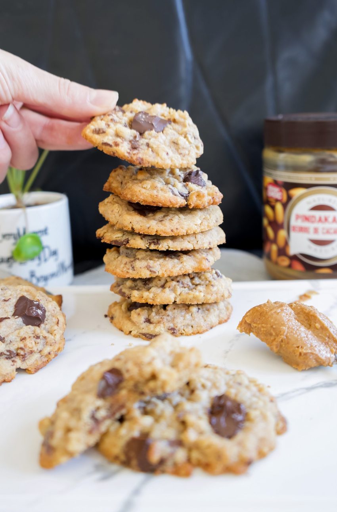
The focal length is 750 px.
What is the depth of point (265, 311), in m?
0.406
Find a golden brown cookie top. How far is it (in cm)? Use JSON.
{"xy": [147, 135], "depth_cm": 40.3}
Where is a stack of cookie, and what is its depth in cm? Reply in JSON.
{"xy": [160, 224], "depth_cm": 40.2}
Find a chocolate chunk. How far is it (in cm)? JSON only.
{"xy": [226, 416], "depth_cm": 33.1}
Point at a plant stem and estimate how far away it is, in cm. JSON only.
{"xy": [35, 171], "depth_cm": 57.7}
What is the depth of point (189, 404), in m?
0.336
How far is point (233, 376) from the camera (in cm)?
36.1
